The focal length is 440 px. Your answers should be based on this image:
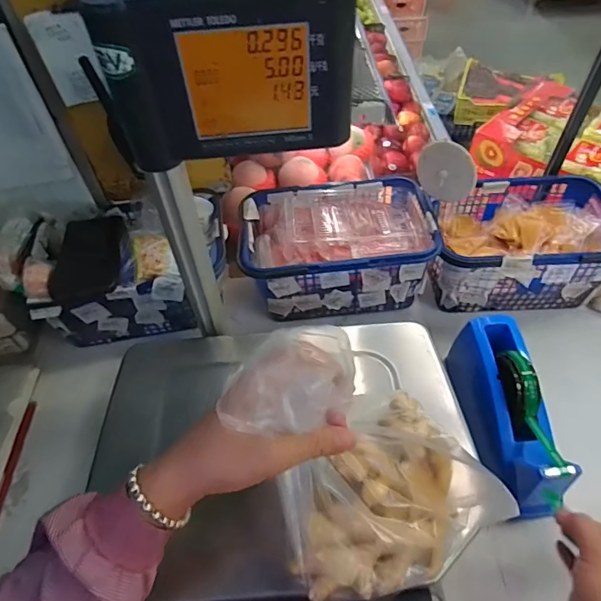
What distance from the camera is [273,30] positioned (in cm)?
28.5

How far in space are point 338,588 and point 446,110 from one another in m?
2.490

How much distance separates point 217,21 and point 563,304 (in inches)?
24.96

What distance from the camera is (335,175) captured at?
874mm

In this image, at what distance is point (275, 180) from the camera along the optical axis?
35.05 inches

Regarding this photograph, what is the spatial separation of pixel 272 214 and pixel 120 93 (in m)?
0.396

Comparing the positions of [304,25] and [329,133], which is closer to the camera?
[304,25]

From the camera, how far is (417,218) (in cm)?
66.0

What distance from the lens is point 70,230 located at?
65.6cm

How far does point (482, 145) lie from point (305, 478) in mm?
1043

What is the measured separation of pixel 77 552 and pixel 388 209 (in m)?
0.568

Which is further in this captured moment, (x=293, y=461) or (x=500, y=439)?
(x=500, y=439)

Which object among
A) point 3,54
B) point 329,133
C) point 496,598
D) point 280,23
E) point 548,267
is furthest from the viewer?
point 548,267

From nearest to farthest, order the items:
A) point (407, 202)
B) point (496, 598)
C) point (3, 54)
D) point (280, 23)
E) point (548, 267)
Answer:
point (280, 23)
point (496, 598)
point (3, 54)
point (548, 267)
point (407, 202)

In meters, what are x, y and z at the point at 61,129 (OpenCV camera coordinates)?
(-0.317, -0.227, 0.588)

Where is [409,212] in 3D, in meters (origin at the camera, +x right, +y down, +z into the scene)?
(0.163, -0.131, 0.664)

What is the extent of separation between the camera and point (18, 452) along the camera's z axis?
0.569m

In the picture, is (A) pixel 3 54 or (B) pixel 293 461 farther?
(A) pixel 3 54

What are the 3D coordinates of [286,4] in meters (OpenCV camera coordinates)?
(-0.009, -0.182, 0.273)

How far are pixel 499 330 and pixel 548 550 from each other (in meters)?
0.243

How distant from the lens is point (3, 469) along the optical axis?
55.0cm

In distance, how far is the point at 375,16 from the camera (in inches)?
90.48

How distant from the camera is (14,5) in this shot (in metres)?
0.484
